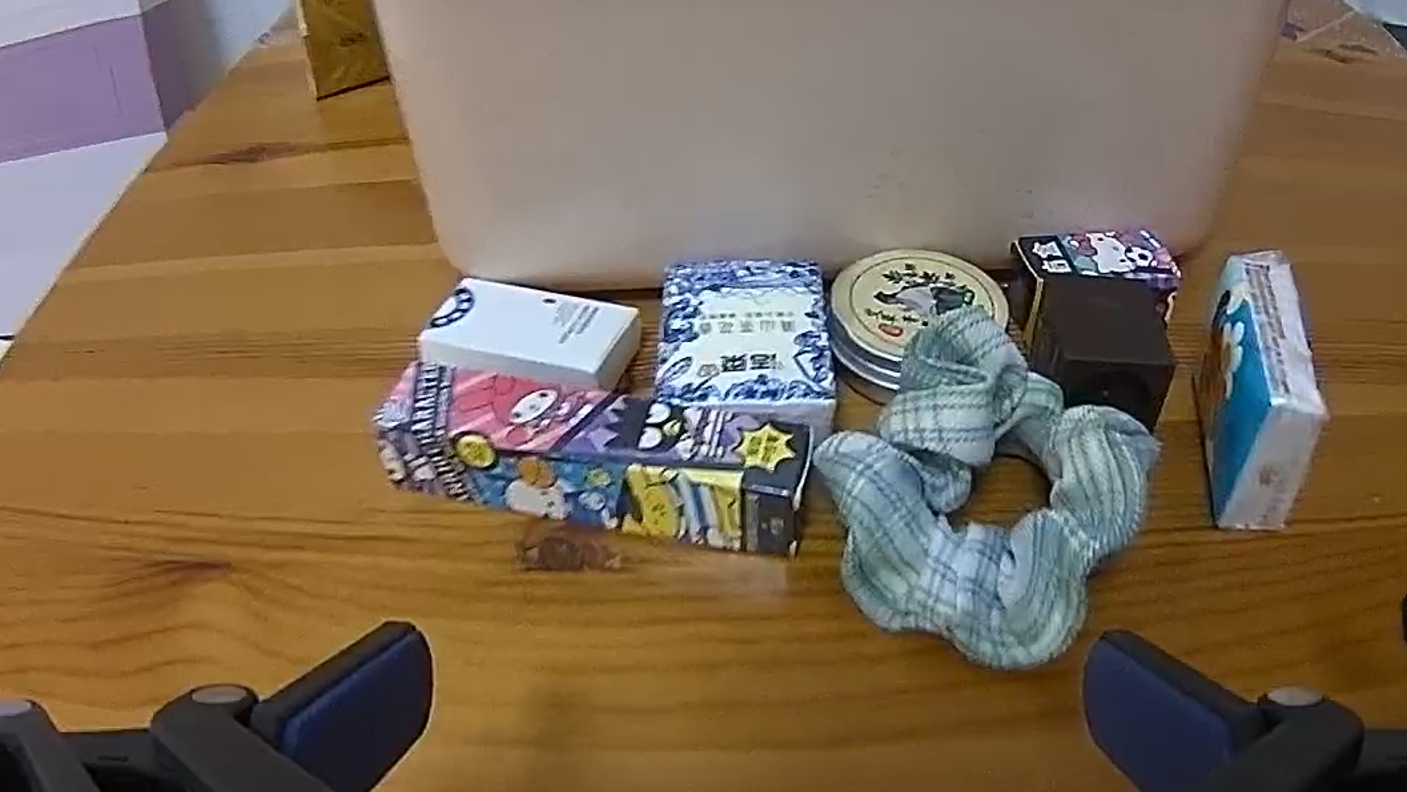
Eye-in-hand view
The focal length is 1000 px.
1. Poking the tissue box at (1259, 397) so it moves away from the image's vertical centre line: right or left side?
left
2. Would someone be mistaken to describe the long cartoon box at (623, 462) as smaller than the beige plastic bin at (829, 41)?
no
